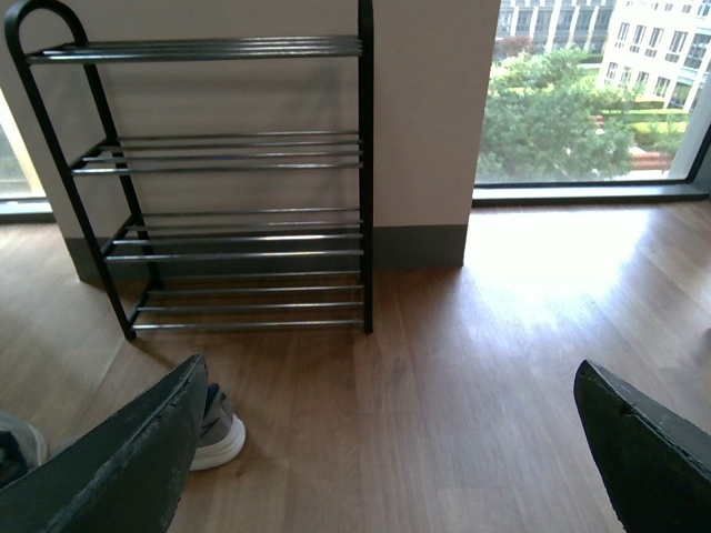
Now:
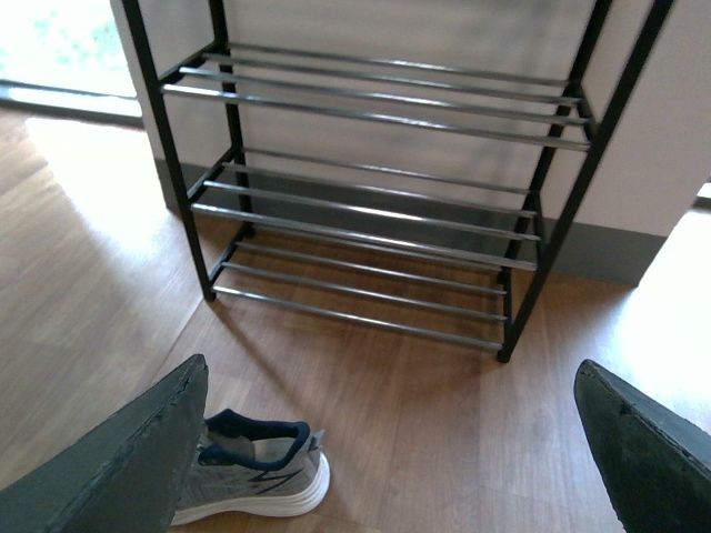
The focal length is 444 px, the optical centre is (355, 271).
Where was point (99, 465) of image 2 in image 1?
on the gripper
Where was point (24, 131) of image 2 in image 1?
out of view
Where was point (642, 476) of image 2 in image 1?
on the gripper
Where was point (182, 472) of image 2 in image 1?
on the gripper
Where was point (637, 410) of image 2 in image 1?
on the gripper
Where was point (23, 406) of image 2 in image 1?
out of view
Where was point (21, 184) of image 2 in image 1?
out of view
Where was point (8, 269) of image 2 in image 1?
out of view
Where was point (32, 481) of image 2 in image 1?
on the gripper
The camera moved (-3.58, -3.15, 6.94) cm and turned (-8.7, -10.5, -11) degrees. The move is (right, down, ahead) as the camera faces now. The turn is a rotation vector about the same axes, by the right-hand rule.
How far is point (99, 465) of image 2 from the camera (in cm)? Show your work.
Match in image 1: it moves with the camera, so can't triangulate
Estimated depth ≈ 6.5 cm
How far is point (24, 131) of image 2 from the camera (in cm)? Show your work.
Match in image 1: out of view, so can't triangulate
Estimated depth ≈ 119.1 cm
